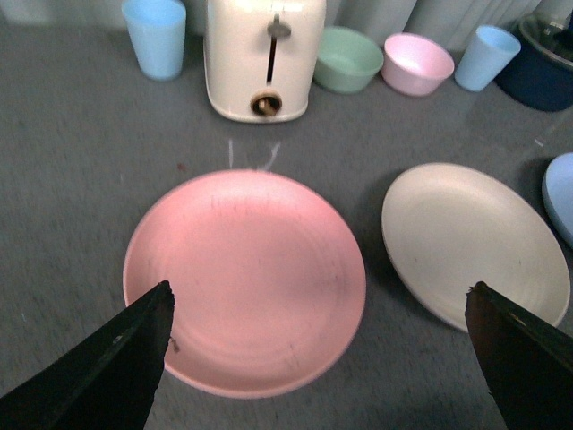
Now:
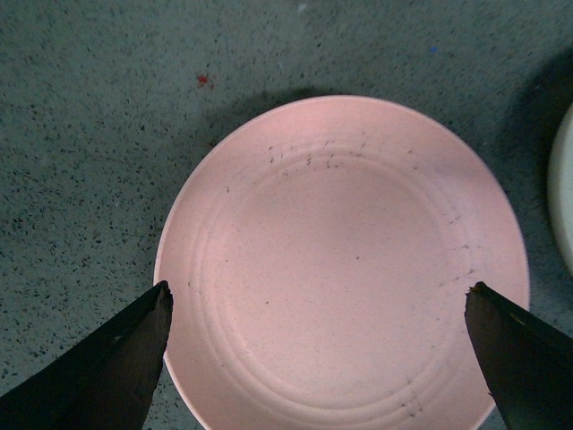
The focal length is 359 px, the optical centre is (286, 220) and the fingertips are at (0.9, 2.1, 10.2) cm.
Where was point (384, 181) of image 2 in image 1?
[281, 223]
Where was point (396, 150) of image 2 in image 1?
[288, 205]
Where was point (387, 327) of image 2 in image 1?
[277, 309]
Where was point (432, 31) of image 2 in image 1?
[314, 155]
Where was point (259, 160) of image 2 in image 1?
[203, 204]
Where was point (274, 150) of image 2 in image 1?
[214, 198]
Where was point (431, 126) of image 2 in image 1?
[309, 194]
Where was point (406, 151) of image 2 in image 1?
[294, 207]
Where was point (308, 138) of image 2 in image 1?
[235, 194]
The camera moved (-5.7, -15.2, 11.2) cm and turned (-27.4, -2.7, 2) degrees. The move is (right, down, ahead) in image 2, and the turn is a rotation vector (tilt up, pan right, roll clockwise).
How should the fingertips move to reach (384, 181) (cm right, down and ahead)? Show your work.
Match in image 1: (281, 223)
Lens distortion: small
Corrected for the turn = (281, 223) rotated by (27.4, 2.7, -2) degrees = (296, 38)
Shift in y = 38 - 181 = -143 px
Pixels from centre = 38 - 220 = -182 px
Depth = (focal length * move down - pixels from centre * move ahead) / shift = (359 * (-15.2) - (-182) * 11.2) / (-143) = (-5456.8 - (-2038.4)) / (-143) = -3418.4 / (-143) = 23.9 cm
Right of the camera = (x - centre x) * depth / focal length = (384 - 286) * 23.9 / 359 = 6.5 cm
Down from the camera = (y - centre y) * depth / focal length = (181 - 220) * 23.9 / 359 = -2.6 cm
Offset = (right, down, depth) - fingertips = (6.5, -2.6, 23.9) - (0.9, 2.1, 10.2) = (5.6, -4.7, 13.7) cm
Between the fingers? no
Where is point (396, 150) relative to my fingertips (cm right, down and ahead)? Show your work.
Match in image 1: (288, 205)
Lens distortion: small
Corrected for the turn = (288, 205) rotated by (27.4, 2.7, -2) degrees = (303, 14)
Shift in y = 14 - 150 = -136 px
Pixels from centre = 14 - 220 = -206 px
Depth = (focal length * move down - pixels from centre * move ahead) / shift = (359 * (-15.2) - (-206) * 11.2) / (-136) = (-5456.8 - (-2307.2)) / (-136) = -3149.6 / (-136) = 23.2 cm
Right of the camera = (x - centre x) * depth / focal length = (396 - 286) * 23.2 / 359 = 7.1 cm
Down from the camera = (y - centre y) * depth / focal length = (150 - 220) * 23.2 / 359 = -4.5 cm
Offset = (right, down, depth) - fingertips = (7.1, -4.5, 23.2) - (0.9, 2.1, 10.2) = (6.2, -6.6, 13.0) cm
Between the fingers? no
